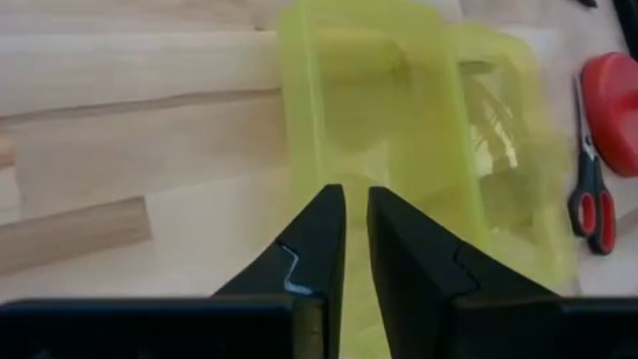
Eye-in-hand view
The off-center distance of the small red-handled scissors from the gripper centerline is 0.256 m right.
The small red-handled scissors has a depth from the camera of 0.428 m.
